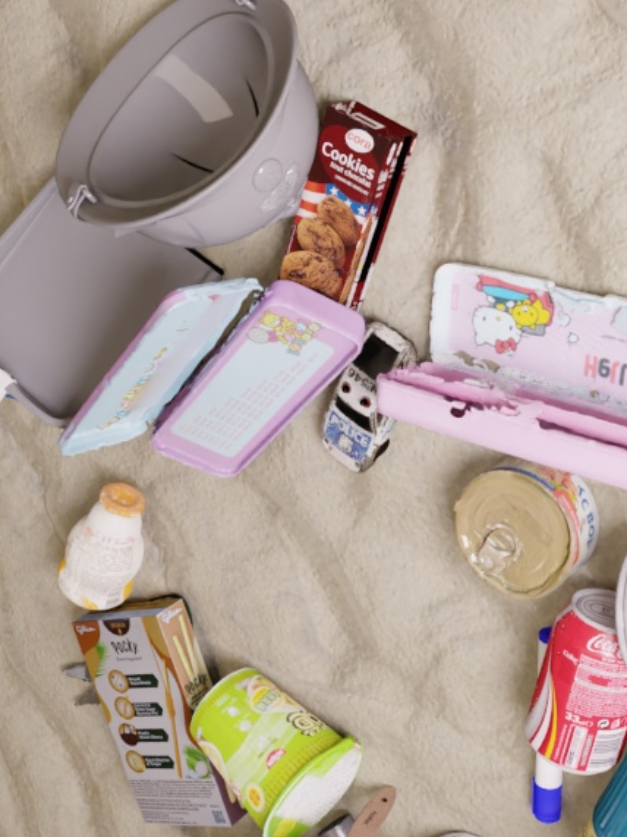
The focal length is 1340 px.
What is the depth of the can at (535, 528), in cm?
85.7
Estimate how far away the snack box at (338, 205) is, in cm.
88.0
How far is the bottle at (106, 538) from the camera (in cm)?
108.3
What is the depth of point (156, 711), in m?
1.091
